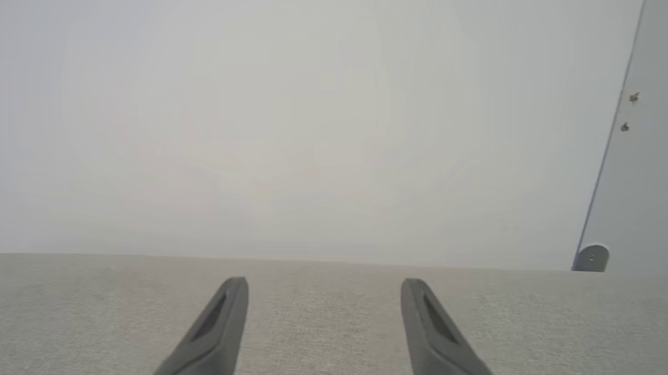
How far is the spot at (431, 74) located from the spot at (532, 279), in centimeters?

26.4 cm

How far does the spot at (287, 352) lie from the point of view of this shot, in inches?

10.9 in

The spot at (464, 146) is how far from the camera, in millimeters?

515 mm

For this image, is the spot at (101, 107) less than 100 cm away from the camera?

yes

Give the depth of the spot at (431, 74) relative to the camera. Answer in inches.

19.3 in

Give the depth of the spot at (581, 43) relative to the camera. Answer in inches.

17.9 in

